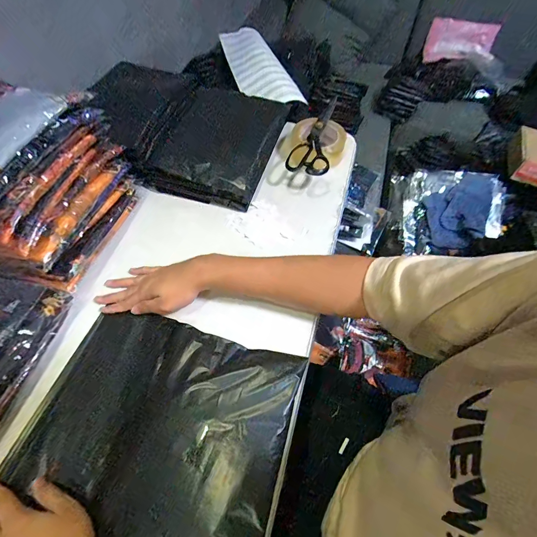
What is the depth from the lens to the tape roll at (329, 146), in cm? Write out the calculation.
Edges: (280, 143), (345, 143)
Actual size across the view ≈ 13.7 cm
Apparent size = 345 − 280 = 65 px
Focal length ≈ 310 px
Distance from the camera = focal length × actual size / apparent size = 310 × 13.7 / 65 = 65.3 cm
